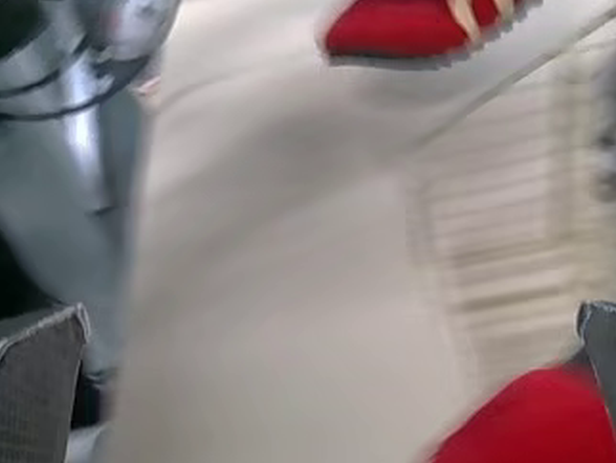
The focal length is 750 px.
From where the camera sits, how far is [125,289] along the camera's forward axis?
43.0 centimetres

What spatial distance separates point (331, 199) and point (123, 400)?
0.568ft

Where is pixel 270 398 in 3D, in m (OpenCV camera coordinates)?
(-0.020, 0.084, 0.370)

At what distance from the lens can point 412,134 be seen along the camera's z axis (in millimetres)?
489

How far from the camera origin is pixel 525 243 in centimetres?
41.4

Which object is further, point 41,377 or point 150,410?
point 150,410

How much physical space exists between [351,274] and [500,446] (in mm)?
289

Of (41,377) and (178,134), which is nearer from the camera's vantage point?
(41,377)

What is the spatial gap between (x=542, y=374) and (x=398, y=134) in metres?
0.360

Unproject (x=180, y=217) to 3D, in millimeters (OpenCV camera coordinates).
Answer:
(-81, -9, 473)

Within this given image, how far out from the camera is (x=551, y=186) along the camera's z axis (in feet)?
1.450

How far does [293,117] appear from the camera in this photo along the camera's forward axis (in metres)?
0.522

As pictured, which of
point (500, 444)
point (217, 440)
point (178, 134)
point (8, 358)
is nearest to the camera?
point (8, 358)

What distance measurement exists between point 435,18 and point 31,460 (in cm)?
42.9

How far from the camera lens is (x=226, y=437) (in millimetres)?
359

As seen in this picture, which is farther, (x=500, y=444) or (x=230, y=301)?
(x=230, y=301)

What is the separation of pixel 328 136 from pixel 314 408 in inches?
8.02

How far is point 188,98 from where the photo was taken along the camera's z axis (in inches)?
22.06

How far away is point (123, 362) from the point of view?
40.3 cm

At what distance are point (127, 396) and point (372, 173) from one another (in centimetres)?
20.1

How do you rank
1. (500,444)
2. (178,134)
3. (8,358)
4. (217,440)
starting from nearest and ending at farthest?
(8,358), (500,444), (217,440), (178,134)

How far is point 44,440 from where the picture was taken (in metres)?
0.084

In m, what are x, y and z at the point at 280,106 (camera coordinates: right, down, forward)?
(-0.021, -0.087, 0.533)
